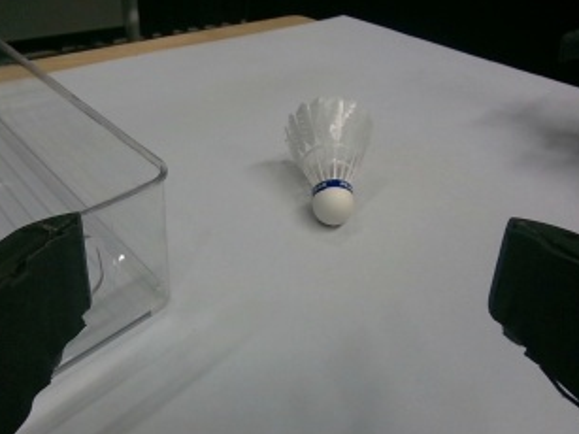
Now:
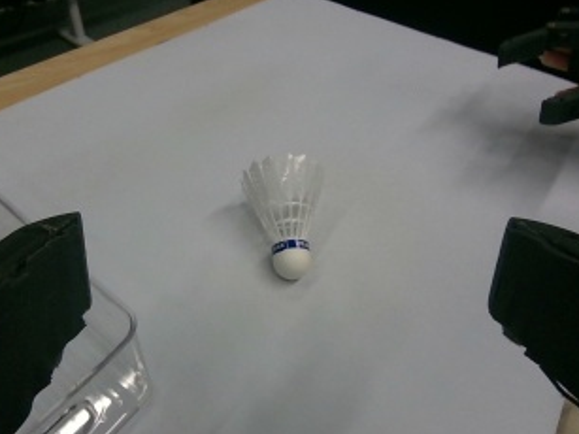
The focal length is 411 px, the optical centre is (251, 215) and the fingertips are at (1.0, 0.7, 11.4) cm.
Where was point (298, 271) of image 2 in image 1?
[340, 215]
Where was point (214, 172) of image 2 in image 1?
[257, 134]
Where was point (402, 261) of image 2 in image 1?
[452, 227]
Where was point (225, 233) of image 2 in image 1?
[264, 182]
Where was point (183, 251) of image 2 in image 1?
[219, 191]
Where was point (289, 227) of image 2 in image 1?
[333, 168]
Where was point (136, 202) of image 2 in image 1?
[177, 148]
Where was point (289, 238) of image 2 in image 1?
[333, 178]
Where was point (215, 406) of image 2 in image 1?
[236, 326]
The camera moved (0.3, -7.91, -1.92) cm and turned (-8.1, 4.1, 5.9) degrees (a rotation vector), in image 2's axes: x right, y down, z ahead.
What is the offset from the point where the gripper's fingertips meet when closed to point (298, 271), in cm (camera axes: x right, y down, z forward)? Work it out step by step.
In image 1: (340, 215)
Lens distortion: small
With the camera's turn undone = (340, 215) rotated by (8.1, -4.1, -5.9) degrees = (307, 149)
Disparity in y = 149 - 271 = -122 px
Pixels from centre = 149 - 215 = -66 px
Depth = (focal length · move down - pixels from centre · move ahead) / disparity = (411 · (-7.91) - (-66) · (-1.92)) / (-122) = (-3251.01 - 126.72) / (-122) = -3377.73 / (-122) = 27.7 cm
Right of the camera = (x - centre x) · depth / focal length = (298 - 251) · 27.7 / 411 = 3.2 cm
Down from the camera = (y - centre y) · depth / focal length = (271 - 215) · 27.7 / 411 = 3.8 cm
Offset = (right, down, depth) - fingertips = (3.2, 3.8, 27.7) - (1.0, 0.7, 11.4) = (2.2, 3.1, 16.3) cm
If I closed now, would that point be between the fingertips? no
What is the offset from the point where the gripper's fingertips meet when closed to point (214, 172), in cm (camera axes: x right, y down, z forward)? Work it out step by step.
In image 1: (257, 134)
Lens distortion: small
With the camera's turn undone = (257, 134) rotated by (8.1, -4.1, -5.9) degrees = (215, 73)
Disparity in y = 73 - 172 = -99 px
Pixels from centre = 73 - 215 = -142 px
Depth = (focal length · move down - pixels from centre · move ahead) / disparity = (411 · (-7.91) - (-142) · (-1.92)) / (-99) = (-3251.01 - 272.64) / (-99) = -3523.65 / (-99) = 35.6 cm
Right of the camera = (x - centre x) · depth / focal length = (214 - 251) · 35.6 / 411 = -3.2 cm
Down from the camera = (y - centre y) · depth / focal length = (172 - 215) · 35.6 / 411 = -3.7 cm
Offset = (right, down, depth) - fingertips = (-3.2, -3.7, 35.6) - (1.0, 0.7, 11.4) = (-4.2, -4.4, 24.2) cm
If I closed now, would that point be between the fingertips? no
